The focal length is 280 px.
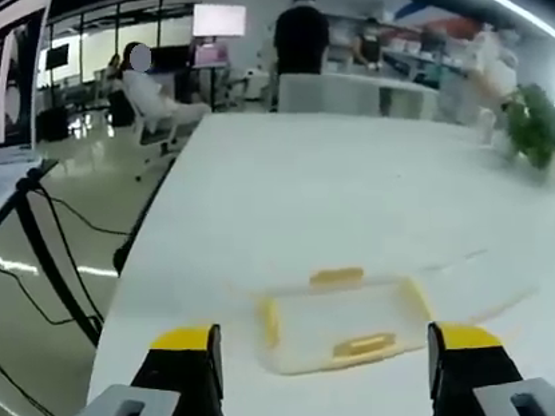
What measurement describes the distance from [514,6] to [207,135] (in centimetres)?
472.0

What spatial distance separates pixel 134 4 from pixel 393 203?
5.246 metres

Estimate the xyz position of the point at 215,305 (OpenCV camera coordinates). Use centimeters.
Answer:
(-7.2, 10.8, 30.3)

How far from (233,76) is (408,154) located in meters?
3.302

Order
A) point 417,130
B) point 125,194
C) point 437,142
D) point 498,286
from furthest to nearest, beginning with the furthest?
point 125,194 → point 417,130 → point 437,142 → point 498,286

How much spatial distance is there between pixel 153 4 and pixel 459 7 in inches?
203.36

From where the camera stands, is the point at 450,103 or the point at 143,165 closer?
the point at 450,103

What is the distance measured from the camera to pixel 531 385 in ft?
0.129

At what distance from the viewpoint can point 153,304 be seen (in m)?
0.297

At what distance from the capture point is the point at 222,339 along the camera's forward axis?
265 millimetres

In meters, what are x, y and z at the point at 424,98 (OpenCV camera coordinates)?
(1.564, -1.198, 2.628)

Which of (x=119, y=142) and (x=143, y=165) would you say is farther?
(x=119, y=142)

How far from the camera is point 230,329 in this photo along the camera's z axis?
275 mm

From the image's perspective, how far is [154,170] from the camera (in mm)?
2588

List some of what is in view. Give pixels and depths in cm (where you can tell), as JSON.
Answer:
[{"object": "clear shallow food container", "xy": [339, 320]}, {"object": "stand", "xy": [44, 256]}, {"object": "white table", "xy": [290, 193], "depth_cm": 52.5}]

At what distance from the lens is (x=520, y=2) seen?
213.1cm

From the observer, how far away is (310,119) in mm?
1032

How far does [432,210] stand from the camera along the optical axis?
468 millimetres
